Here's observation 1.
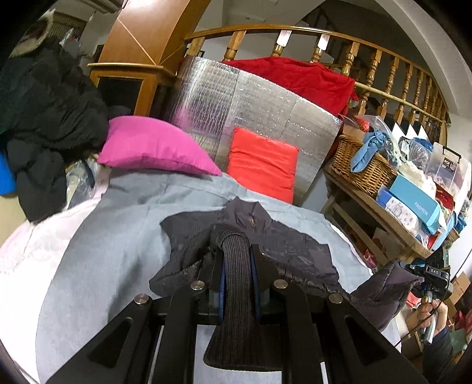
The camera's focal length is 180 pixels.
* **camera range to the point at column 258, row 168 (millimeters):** 889
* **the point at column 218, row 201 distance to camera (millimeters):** 609
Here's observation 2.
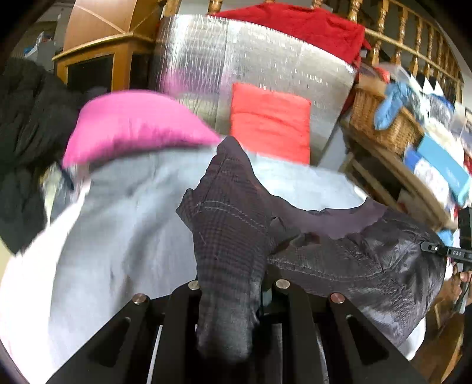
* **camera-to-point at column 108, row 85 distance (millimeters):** 443
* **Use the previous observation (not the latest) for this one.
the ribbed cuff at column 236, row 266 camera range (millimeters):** 101
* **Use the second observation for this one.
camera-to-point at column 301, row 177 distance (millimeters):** 617
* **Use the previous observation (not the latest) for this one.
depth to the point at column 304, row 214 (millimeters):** 816
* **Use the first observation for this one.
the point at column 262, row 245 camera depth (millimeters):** 447
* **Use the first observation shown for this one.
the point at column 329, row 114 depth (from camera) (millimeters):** 894
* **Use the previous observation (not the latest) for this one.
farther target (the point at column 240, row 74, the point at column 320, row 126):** point at column 320, row 126
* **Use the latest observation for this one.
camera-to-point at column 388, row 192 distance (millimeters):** 790
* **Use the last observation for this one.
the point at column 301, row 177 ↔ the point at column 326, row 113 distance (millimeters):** 495
